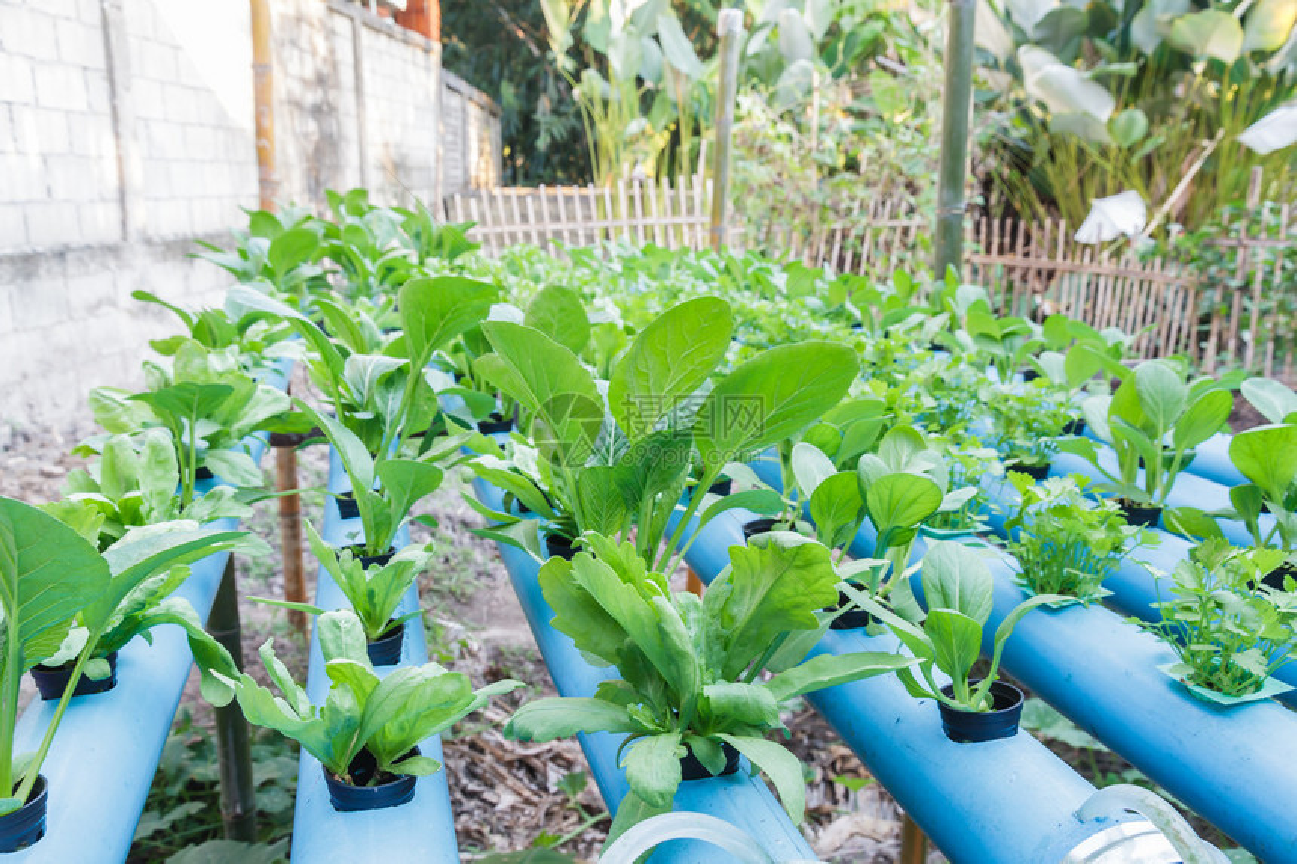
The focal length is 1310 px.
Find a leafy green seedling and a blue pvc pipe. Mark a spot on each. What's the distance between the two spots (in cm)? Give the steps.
Leafy green seedling: pixel (364, 704), depth ≈ 79.1 cm
Blue pvc pipe: pixel (432, 790), depth ≈ 81.9 cm
Offset across the image ≈ 7.0 cm
Depth offset = 81.9 − 79.1 = 2.8 cm
Total distance = √(offset across the image² + depth offset²) = √(7.0² + 2.8²) = 7.5 cm
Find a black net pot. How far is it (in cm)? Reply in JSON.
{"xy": [368, 793], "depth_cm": 78.5}
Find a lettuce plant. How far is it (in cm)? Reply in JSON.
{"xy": [692, 662], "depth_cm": 79.0}
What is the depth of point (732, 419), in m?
0.928
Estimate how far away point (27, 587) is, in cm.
73.3
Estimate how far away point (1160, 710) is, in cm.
88.2
